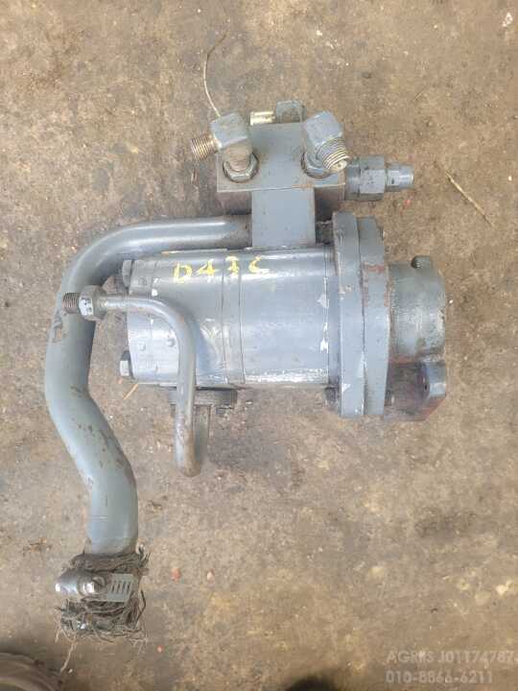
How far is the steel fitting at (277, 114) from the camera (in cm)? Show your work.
Edges: (249, 114), (305, 110)
True size ~ 4.3 cm
Apparent size = sqrt((305 - 249)**2 + (114 - 110)**2) = 56 px
Focal length ~ 520 px
Depth = focal length * true size / apparent size = 520 * 4.3 / 56 = 39.9 cm
